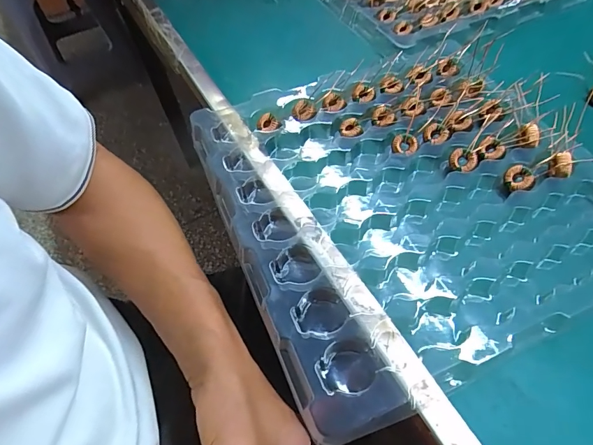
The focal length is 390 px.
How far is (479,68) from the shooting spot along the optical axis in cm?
37.4

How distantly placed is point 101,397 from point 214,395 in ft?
0.263

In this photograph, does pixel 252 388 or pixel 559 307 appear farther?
pixel 252 388

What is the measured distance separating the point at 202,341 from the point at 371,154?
8.23 inches

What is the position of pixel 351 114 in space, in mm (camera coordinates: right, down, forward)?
(51, -100, 357)

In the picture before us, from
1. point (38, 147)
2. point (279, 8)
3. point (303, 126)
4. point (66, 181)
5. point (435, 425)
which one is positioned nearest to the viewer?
point (435, 425)

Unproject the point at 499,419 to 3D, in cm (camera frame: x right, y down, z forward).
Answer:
(11.8, 11.4, 22.2)

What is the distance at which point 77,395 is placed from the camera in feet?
0.844

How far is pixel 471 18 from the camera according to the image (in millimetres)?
436

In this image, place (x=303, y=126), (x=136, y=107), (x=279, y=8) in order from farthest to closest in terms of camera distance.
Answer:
(x=136, y=107)
(x=279, y=8)
(x=303, y=126)

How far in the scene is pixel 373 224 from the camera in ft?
0.975

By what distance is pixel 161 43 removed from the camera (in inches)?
18.81

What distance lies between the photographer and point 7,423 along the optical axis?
0.684 ft

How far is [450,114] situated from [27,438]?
37.7 cm

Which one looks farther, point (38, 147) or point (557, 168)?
point (557, 168)

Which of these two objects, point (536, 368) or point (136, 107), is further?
point (136, 107)

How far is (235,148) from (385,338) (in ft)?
0.679

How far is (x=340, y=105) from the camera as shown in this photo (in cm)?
36.2

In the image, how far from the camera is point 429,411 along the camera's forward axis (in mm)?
222

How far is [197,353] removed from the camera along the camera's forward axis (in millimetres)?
293

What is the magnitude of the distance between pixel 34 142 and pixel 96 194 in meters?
0.086

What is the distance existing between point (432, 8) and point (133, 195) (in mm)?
396

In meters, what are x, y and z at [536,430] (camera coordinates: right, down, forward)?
(0.139, 0.120, 0.221)
